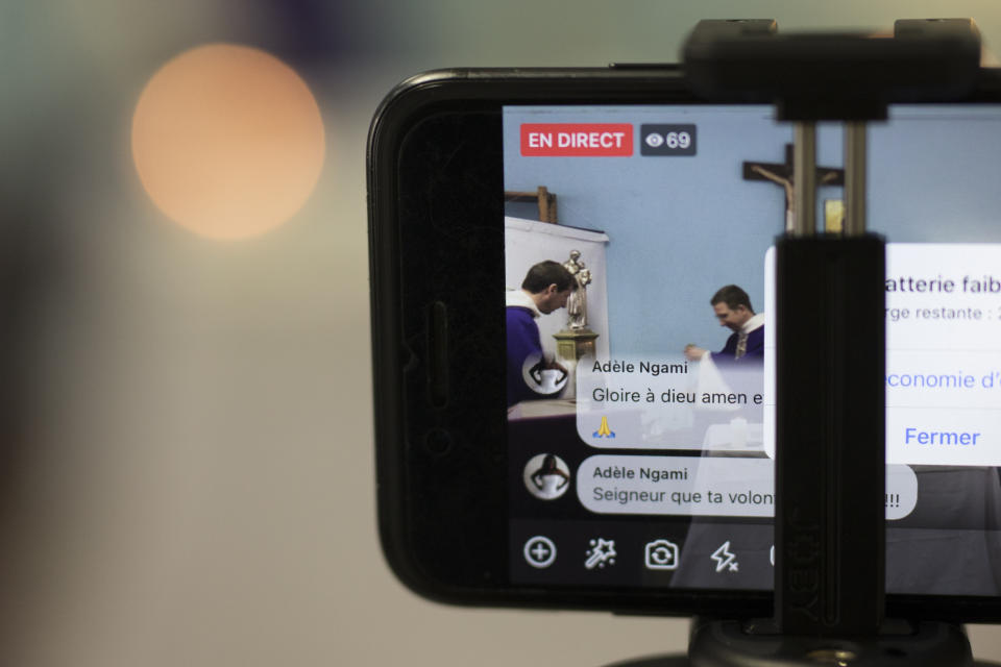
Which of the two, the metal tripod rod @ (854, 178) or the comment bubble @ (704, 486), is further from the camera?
The comment bubble

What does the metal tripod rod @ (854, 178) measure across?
0.002 meters

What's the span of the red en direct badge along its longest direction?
0.014 meters

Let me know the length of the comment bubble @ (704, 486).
0.044 meters

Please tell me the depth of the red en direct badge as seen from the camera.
0.214 meters

